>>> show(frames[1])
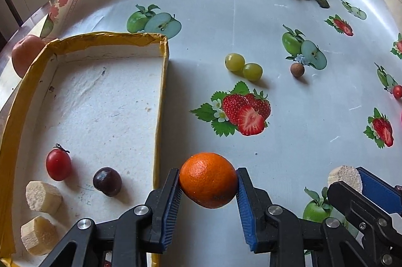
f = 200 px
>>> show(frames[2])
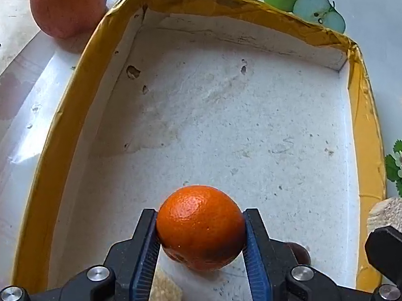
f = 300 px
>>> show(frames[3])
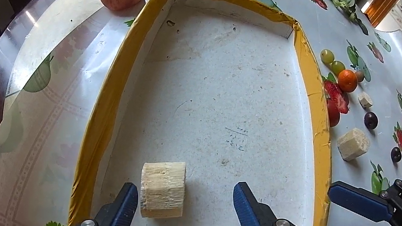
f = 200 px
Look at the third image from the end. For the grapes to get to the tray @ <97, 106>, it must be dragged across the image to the left.
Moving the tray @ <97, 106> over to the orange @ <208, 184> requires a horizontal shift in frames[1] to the right.
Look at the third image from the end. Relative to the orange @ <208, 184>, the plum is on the left in the image.
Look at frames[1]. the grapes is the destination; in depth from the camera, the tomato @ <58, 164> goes farther
